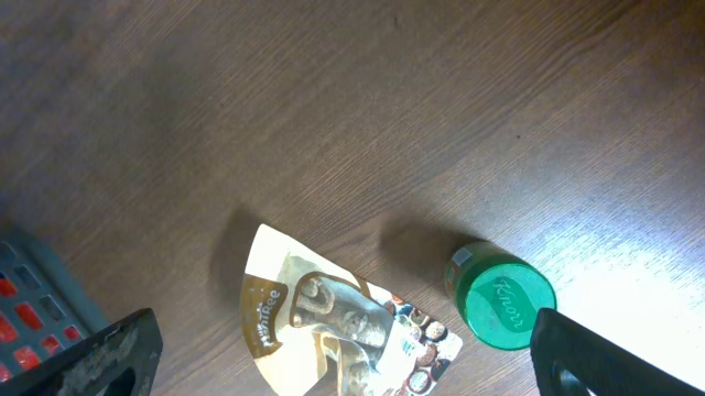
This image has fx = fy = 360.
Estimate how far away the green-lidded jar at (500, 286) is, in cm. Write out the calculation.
Physical size ≈ 6.2 cm
Edges: (470, 328), (520, 259)
Size in pixels = √((520 − 470)² + (328 − 259)²) = 85 px
Depth = focal length × physical size / size in pixels = 360 × 6.2 / 85 = 26.3 cm
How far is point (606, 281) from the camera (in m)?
0.33
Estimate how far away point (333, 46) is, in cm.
33.4
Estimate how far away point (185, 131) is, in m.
0.35
